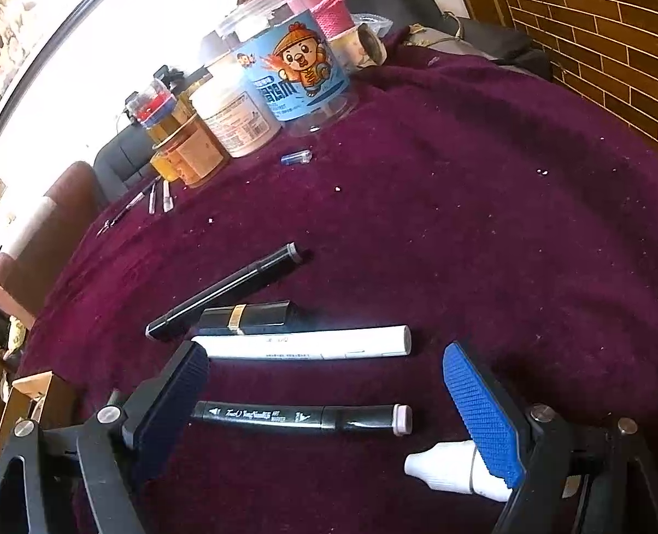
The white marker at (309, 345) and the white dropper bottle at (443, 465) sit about eighty-eight millimetres from each other.
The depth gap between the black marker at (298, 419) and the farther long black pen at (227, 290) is eighty-eight millimetres.
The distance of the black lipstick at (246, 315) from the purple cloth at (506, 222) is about one hundred fifty-eight millimetres.
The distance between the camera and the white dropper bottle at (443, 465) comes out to ninety-nine millimetres.
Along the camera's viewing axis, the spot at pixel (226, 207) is three hundred thirty-eight millimetres out.
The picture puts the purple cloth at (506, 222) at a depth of one hundred sixty-six millimetres.
